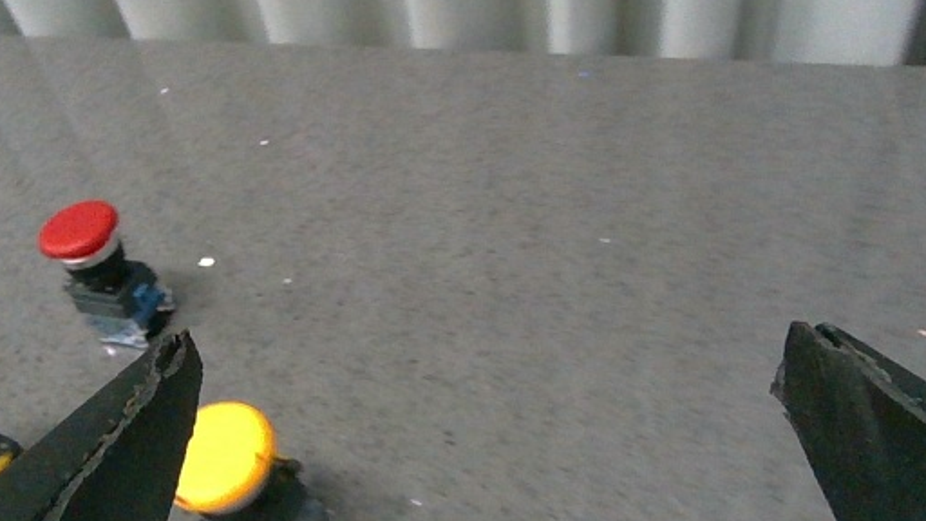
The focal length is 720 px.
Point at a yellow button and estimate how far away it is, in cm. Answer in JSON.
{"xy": [230, 453], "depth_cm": 23.9}
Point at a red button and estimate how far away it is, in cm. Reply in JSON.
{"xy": [76, 234], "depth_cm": 34.5}
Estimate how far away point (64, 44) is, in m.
0.722
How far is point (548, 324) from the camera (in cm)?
35.9
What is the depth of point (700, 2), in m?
0.517
